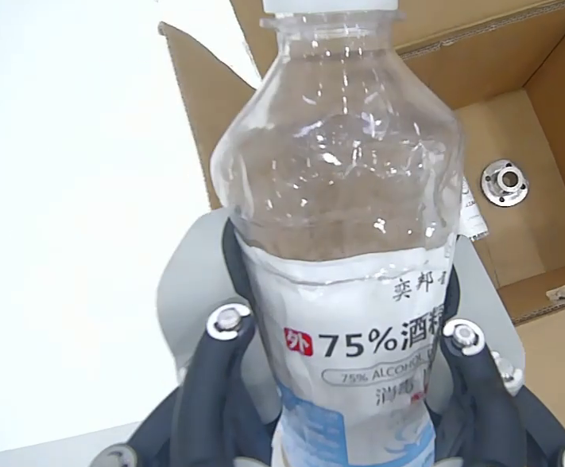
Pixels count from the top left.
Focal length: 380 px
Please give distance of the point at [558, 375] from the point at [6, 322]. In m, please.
roughly 0.605 metres

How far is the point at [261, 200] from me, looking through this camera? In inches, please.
roughly 3.2 inches

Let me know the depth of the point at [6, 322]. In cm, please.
roughly 51.6 centimetres

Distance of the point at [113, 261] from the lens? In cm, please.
roughly 49.9 centimetres

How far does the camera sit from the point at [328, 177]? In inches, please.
roughly 2.9 inches

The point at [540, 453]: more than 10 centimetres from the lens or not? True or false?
false

